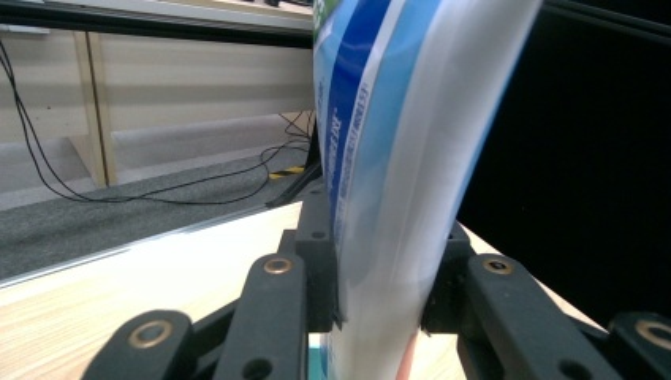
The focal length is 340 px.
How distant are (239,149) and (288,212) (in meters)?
1.504

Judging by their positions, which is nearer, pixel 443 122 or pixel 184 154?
pixel 443 122

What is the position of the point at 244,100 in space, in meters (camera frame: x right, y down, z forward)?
(-0.440, -0.432, 1.653)

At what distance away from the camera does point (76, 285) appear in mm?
325

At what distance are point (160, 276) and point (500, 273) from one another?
369mm

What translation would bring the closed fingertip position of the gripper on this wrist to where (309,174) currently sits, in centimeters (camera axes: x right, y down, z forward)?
(-12.9, -7.6, 143.4)

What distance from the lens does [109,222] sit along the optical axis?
129.0 centimetres

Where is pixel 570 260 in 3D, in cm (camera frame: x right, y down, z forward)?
(59.5, 17.8, 86.4)

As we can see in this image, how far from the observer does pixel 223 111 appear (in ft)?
5.270

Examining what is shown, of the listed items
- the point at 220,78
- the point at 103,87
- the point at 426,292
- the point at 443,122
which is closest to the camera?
the point at 443,122

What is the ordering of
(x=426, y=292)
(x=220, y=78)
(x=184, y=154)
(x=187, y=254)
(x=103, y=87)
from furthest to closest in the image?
(x=184, y=154) > (x=220, y=78) > (x=103, y=87) > (x=187, y=254) > (x=426, y=292)

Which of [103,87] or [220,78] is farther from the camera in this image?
[220,78]

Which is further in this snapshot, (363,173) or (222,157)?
(222,157)

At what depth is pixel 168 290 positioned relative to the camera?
347 millimetres

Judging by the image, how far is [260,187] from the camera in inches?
67.63

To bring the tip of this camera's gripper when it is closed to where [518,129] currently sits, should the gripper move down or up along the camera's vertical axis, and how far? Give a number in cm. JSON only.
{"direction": "up", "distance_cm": 15.7}

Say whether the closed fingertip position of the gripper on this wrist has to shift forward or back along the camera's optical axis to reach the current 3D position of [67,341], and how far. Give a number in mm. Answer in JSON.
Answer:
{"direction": "forward", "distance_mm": 171}

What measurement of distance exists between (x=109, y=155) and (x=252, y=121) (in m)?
0.975

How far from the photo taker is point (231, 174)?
5.689 ft

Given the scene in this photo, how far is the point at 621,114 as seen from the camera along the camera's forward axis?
72.6cm

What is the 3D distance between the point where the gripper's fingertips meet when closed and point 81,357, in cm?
30.1

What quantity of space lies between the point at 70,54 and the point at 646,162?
1579 millimetres

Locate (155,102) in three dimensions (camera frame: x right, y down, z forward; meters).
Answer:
(-0.712, -0.348, 1.351)

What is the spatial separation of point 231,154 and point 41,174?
2.628ft

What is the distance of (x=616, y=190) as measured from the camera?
77.1 centimetres

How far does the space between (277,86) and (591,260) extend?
147.6 cm

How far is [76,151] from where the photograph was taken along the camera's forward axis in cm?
146.9
